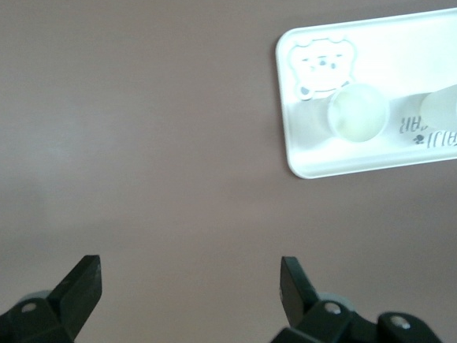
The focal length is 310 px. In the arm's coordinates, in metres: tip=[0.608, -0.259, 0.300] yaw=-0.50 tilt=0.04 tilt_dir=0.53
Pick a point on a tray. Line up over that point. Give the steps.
Tray: pixel (365, 165)
Going straight down, the gripper lands at: (199, 187)
Gap right in the image: about 0.254 m
Gap up in the image: about 0.028 m
Image right, in the arm's axes = (cos(yaw), sin(yaw)) = (cos(-0.50), sin(-0.50)) = (0.878, -0.479)
Image up, in the arm's axes = (-sin(yaw), cos(yaw)) = (0.479, 0.878)
Move = gap right * image right + gap up * image up = 0.254 * (0.878, -0.479) + 0.028 * (0.479, 0.878) = (0.236, -0.097) m
Goal = tip + move = (0.608, -0.259) + (0.236, -0.097) = (0.844, -0.356) m
Length of the move = sqrt(0.236^2 + (-0.097)^2) = 0.255 m
Lined up before the move (within 0.02 m)? 0.255 >= 0.02, so no
